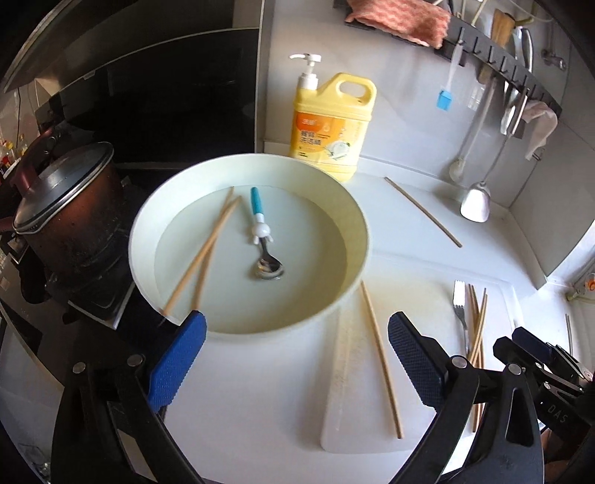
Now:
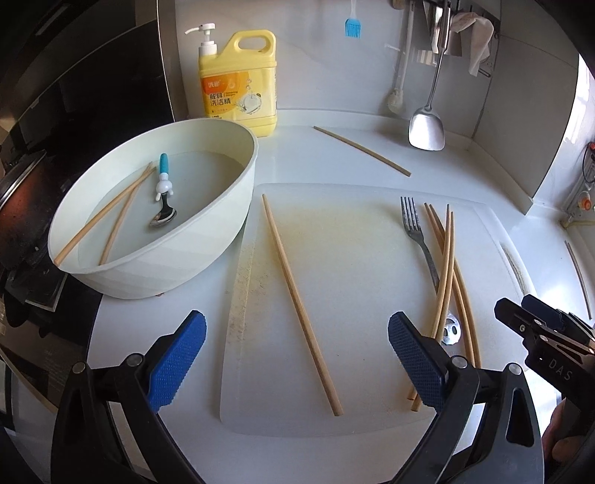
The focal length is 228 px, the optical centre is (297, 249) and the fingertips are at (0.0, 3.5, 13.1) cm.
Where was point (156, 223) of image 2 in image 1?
[263, 275]
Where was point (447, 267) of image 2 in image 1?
[476, 342]
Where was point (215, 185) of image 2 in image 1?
[312, 239]
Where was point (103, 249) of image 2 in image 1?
[194, 287]
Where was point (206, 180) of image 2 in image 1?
[301, 230]
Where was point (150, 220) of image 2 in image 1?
[251, 266]
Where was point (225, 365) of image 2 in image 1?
[329, 406]
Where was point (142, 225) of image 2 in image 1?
[241, 270]
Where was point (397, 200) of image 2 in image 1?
[452, 281]
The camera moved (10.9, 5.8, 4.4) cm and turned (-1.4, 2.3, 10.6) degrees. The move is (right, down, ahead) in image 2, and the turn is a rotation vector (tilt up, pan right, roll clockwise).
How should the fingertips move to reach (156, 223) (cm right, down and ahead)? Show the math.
Same point in image 1: (263, 275)
Lens distortion: too large to triangulate
Depth by eye ≈ 21.7 cm
Right of the camera ≈ -15.7 cm
Down from the camera ≈ -2.8 cm
Offset = (right, down, depth) − fingertips = (-15.7, -2.8, 21.7) − (0.0, 3.5, 13.1) = (-15.7, -6.3, 8.6) cm
Would the fingertips close on that exact spot? no
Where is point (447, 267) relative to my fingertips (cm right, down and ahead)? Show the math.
Same point in image 1: (476, 342)
Lens distortion: too large to triangulate
Depth by eye ≈ 19.4 cm
Right of the camera ≈ 15.0 cm
Down from the camera ≈ 1.8 cm
Offset = (right, down, depth) − fingertips = (15.0, 1.8, 19.4) − (0.0, 3.5, 13.1) = (15.0, -1.7, 6.3) cm
Would the fingertips close on that exact spot? no
